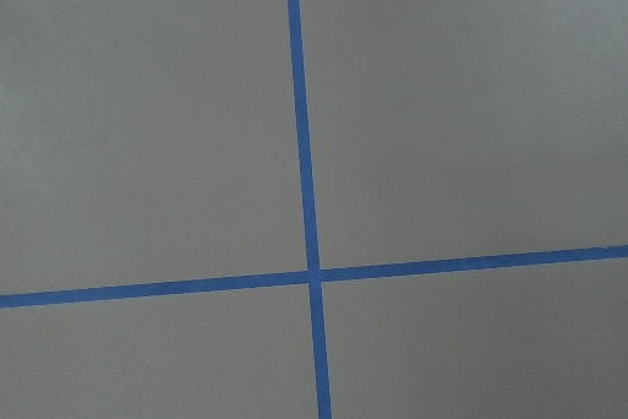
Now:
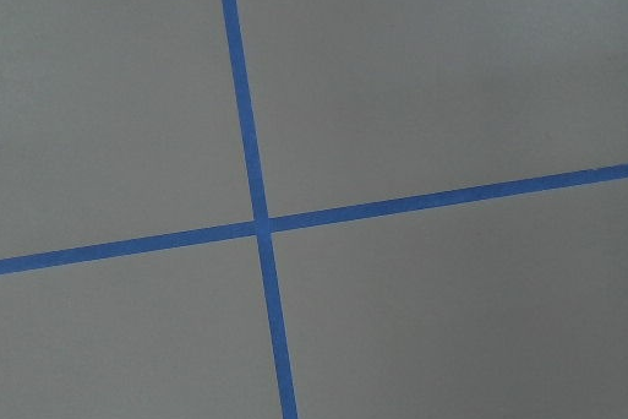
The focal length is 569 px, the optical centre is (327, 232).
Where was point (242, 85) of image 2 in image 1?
[306, 154]
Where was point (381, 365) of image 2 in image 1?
[409, 406]
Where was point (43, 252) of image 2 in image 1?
[125, 285]
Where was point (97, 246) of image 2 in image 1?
[172, 283]
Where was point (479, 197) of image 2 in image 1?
[503, 264]
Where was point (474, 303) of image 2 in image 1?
[494, 357]
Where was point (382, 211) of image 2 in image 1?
[418, 270]
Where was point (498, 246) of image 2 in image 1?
[518, 308]
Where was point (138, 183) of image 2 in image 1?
[211, 231]
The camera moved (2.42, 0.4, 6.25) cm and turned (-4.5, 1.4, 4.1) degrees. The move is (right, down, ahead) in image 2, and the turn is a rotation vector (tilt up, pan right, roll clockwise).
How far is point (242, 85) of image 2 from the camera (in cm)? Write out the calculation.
In image 1: (306, 154)
Lens distortion: small
Without the rotation = (306, 154) rotated by (4.5, -1.4, -4.1) degrees = (284, 110)
Parallax in x = 284 - 242 = 42 px
Pixels from centre = 284 - 327 = -43 px
Depth = (focal length * move right - pixels from centre * move ahead) / parallax = (569 * 2.42 - (-43) * 6.25) / 42 = (1376.98 - (-268.75)) / 42 = 1645.73 / 42 = 39.2 cm
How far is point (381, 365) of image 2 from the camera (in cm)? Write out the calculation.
In image 1: (409, 406)
Lens distortion: small
Without the rotation = (409, 406) rotated by (4.5, -1.4, -4.1) degrees = (404, 352)
Parallax in x = 404 - 381 = 23 px
Pixels from centre = 404 - 327 = 77 px
Depth = (focal length * move right - pixels from centre * move ahead) / parallax = (569 * 2.42 - 77 * 6.25) / 23 = (1376.98 - 481.25) / 23 = 895.73 / 23 = 38.9 cm
